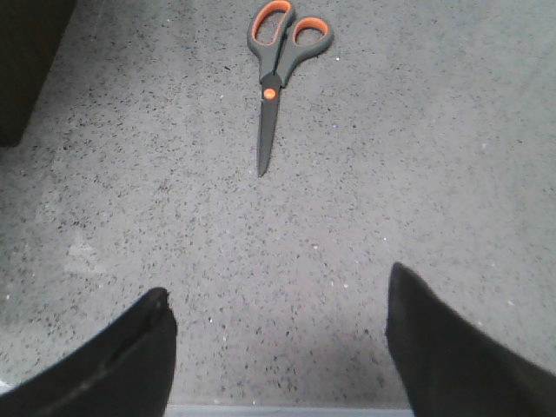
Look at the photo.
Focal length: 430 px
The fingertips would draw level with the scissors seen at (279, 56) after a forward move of 12.4 in.
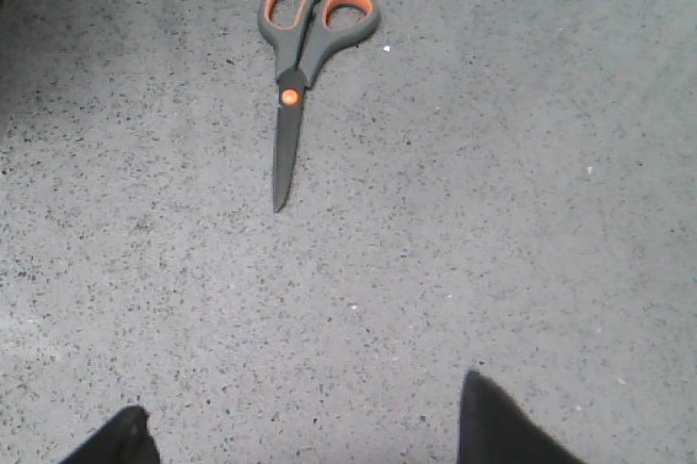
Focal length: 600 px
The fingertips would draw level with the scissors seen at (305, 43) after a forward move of 12.9 in.
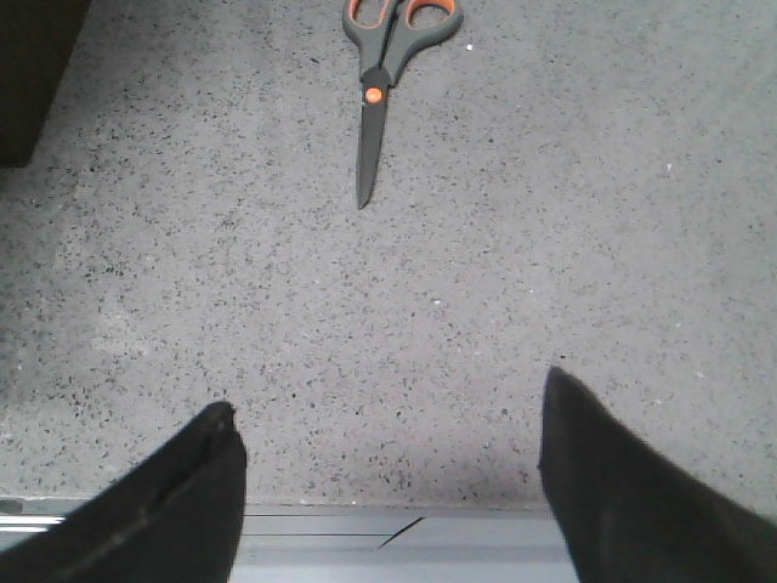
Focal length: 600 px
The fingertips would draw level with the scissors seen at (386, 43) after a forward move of 12.9 in.
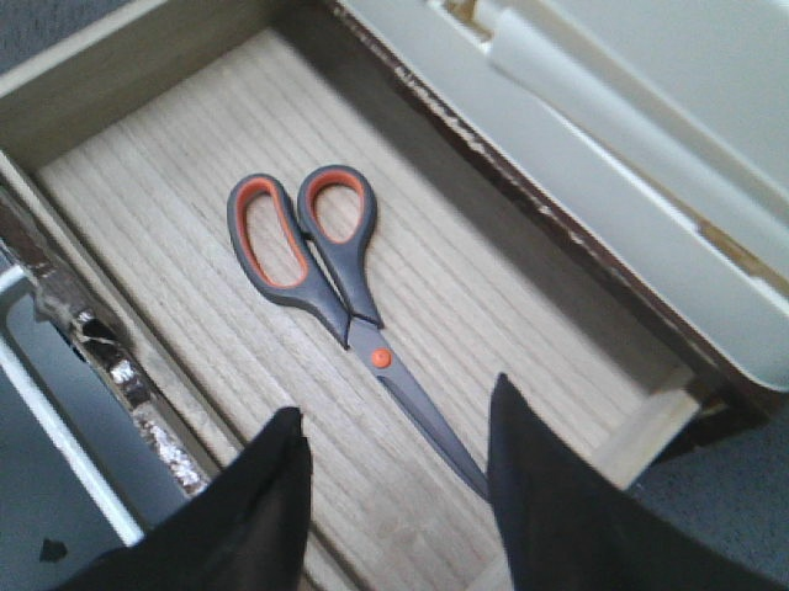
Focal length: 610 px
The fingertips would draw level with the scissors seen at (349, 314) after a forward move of 6.8 in.
